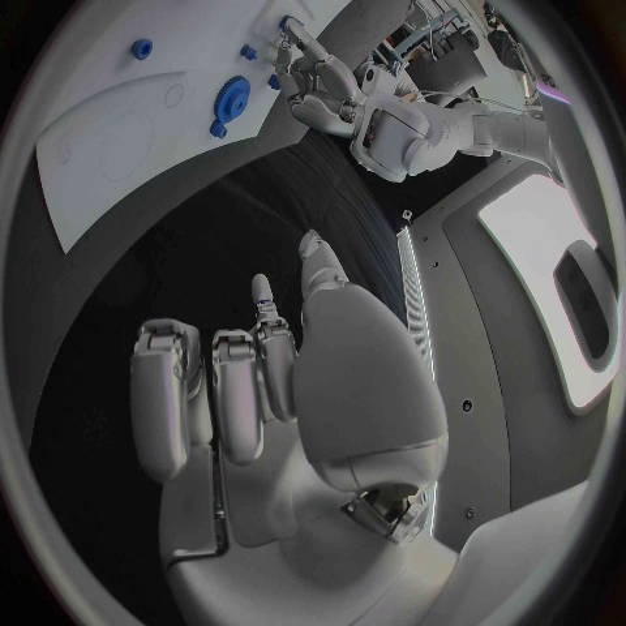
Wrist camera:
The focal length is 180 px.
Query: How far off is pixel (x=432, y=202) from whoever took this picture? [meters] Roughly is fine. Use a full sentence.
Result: Seen from the camera, pixel (x=432, y=202) lies at a depth of 2.3 m.
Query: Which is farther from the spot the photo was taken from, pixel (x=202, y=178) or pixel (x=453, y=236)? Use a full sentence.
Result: Of the two, pixel (x=202, y=178) and pixel (x=453, y=236), the farther is pixel (x=453, y=236).
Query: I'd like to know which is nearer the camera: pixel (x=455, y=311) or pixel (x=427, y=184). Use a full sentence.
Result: Of pixel (x=455, y=311) and pixel (x=427, y=184), the lower depth value goes to pixel (x=455, y=311).
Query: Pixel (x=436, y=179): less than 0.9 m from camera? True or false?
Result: False
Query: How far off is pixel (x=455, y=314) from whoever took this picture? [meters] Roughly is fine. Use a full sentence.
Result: The camera depth at pixel (x=455, y=314) is 1.3 m.
